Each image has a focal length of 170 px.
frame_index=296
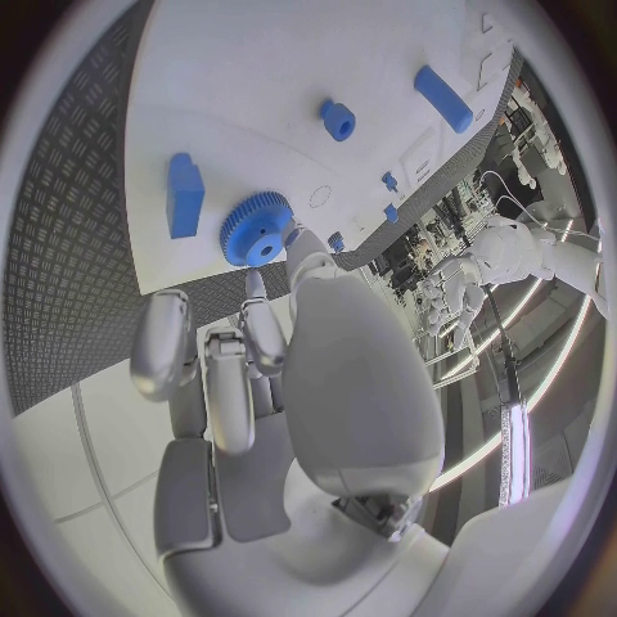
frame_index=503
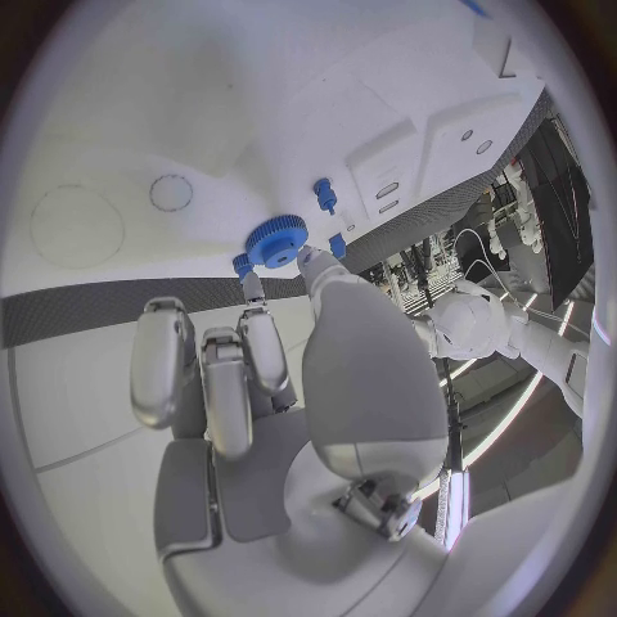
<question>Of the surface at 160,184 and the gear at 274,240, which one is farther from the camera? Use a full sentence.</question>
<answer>Between the gear at 274,240 and the surface at 160,184, the more distant from the lens is the gear at 274,240.</answer>
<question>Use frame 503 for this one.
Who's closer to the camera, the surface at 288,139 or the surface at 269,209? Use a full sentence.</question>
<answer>Comparing how far the surface at 288,139 and the surface at 269,209 are from the camera, the nearer is the surface at 288,139.</answer>
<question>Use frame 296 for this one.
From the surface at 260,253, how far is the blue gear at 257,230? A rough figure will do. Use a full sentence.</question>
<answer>The distance separating the surface at 260,253 and the blue gear at 257,230 is roughly 18 mm.</answer>
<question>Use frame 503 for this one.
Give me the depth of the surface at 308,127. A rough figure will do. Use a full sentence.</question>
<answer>Along the camera's viewing axis, the surface at 308,127 is 72 mm out.</answer>
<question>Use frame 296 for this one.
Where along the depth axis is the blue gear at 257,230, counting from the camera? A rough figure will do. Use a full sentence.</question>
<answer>From the lens, the blue gear at 257,230 is about 114 mm away.</answer>
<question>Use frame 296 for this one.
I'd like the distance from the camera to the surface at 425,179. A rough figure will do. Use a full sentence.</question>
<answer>The camera sees the surface at 425,179 at a depth of 229 mm.</answer>
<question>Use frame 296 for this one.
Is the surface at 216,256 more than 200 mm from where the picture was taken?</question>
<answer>no</answer>
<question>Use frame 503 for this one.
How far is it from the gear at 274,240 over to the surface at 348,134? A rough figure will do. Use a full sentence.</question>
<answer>The straight-line distance between the gear at 274,240 and the surface at 348,134 is 91 mm.</answer>
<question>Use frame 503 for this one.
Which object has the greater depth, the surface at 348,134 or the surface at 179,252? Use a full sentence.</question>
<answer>When the surface at 348,134 and the surface at 179,252 are compared by camera distance, the farther is the surface at 179,252.</answer>
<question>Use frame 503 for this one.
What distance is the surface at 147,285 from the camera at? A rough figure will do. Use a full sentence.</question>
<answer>The surface at 147,285 appears at a camera distance of 141 mm.</answer>
